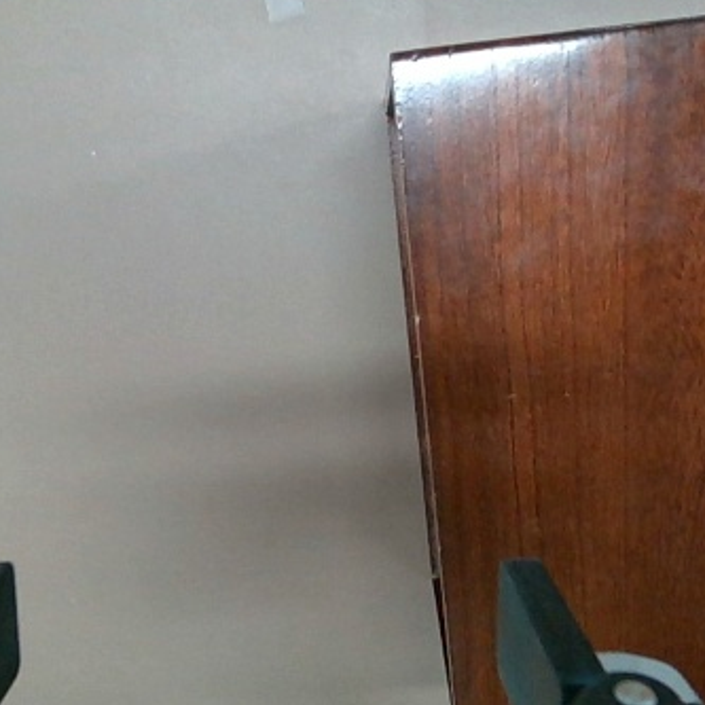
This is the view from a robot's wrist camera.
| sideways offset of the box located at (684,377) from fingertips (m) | right: 0.169 |
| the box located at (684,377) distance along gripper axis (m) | 0.186 |
